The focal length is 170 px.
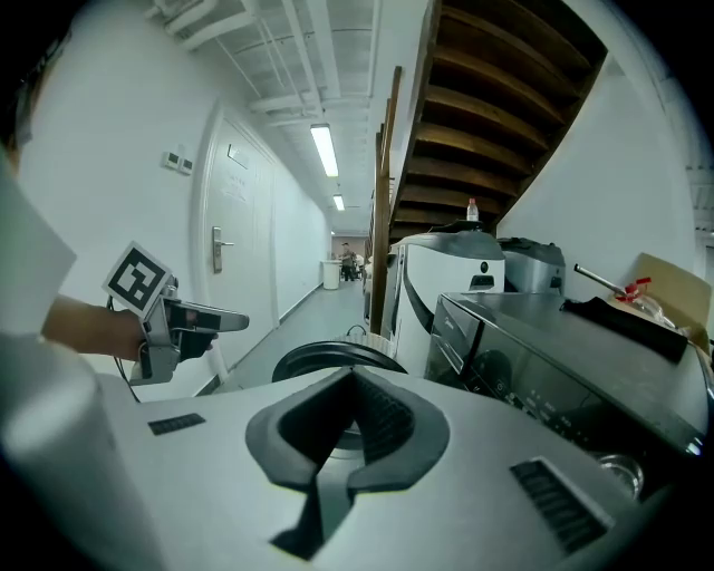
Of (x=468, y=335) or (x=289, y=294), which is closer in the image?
(x=468, y=335)

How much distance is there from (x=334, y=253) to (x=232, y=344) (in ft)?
11.908

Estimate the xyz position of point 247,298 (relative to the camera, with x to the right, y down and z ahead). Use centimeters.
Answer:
(-102.2, 14.6, 143.8)

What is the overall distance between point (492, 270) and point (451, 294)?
1.561 ft

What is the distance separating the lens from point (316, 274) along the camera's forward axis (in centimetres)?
395.0

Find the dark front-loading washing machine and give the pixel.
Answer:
(536,368)

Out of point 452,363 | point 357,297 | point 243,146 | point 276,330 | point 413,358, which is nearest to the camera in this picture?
point 452,363

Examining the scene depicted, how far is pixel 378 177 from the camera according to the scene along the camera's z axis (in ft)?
5.226

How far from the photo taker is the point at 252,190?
137.7cm

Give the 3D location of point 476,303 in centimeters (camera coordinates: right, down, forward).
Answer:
(27.9, 4.8, 33.6)

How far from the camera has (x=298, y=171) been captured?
2.430 m

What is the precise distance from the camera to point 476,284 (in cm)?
66.5

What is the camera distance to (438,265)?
2.284 feet

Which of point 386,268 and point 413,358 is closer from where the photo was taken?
point 413,358

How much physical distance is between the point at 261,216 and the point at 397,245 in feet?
4.813

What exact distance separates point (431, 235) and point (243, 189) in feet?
5.194

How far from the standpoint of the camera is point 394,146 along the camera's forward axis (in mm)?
1473

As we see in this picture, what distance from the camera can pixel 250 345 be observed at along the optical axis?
144.7 cm
